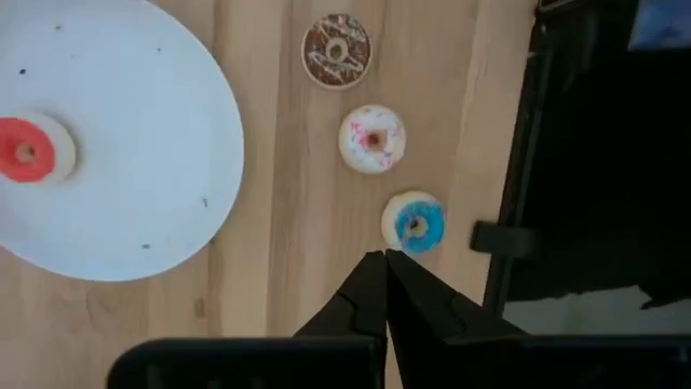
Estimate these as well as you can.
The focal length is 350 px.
Measured across, the tiny pink-white donut at (373, 130) comes to 4.7 cm.
The range from the camera to the tiny red donut at (25, 139) is 22.3 cm.
